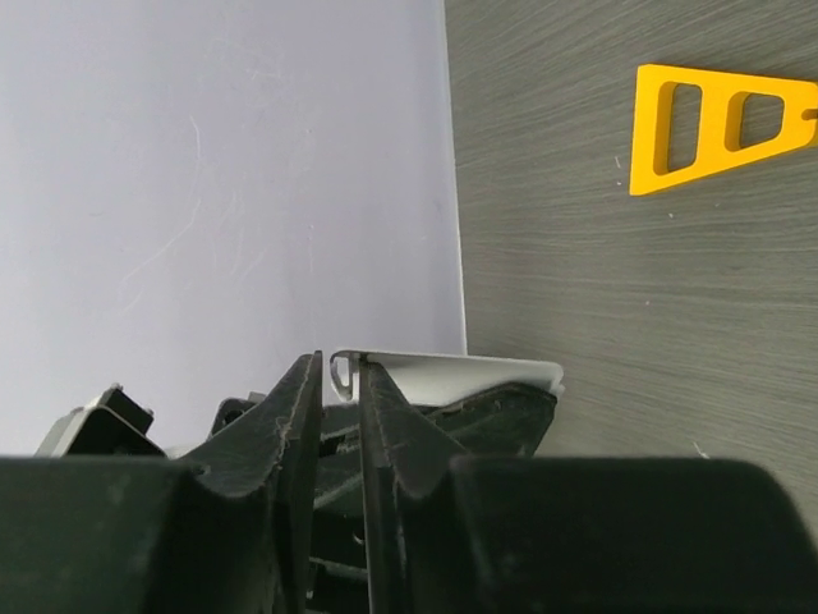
<question>How far ahead of your fingertips is the yellow plastic triangle at pixel (x=807, y=96), counting only the way the gripper faces?
A. 6 centimetres
B. 21 centimetres
C. 3 centimetres
D. 11 centimetres</question>
<answer>B</answer>
<question>The gripper must shift which way to line up with the yellow plastic triangle at pixel (x=807, y=96), left or right?
A. left
B. right</question>
<answer>B</answer>
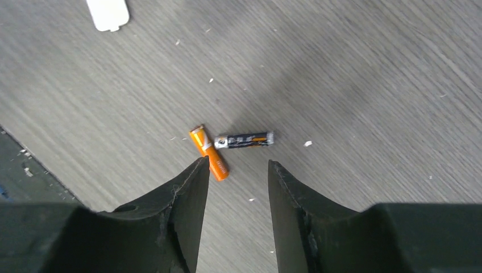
<question>How far ahead of your fingertips is the dark battery at pixel (x=255, y=139), counting only the way the gripper faces? (in cm)</question>
<answer>3 centimetres.</answer>
<question>The gripper must shift which way to line up with the orange battery at pixel (x=198, y=133), left or right?
A. right
B. left</question>
<answer>B</answer>
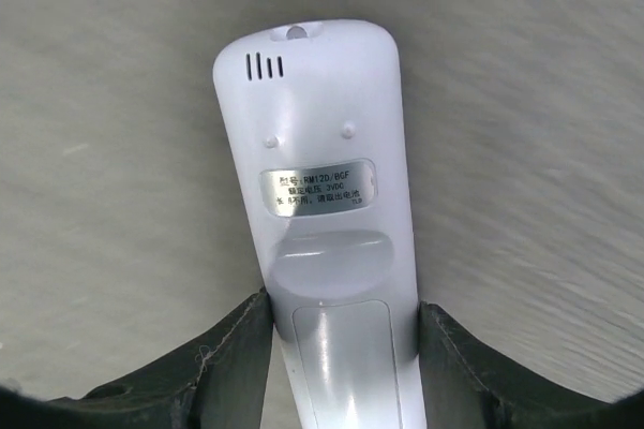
<question>How far ahead of your fingertips is the slim white plastic remote control at pixel (x=306, y=75), counting only the way the gripper faces?
A. 3 centimetres
B. 2 centimetres</question>
<answer>B</answer>
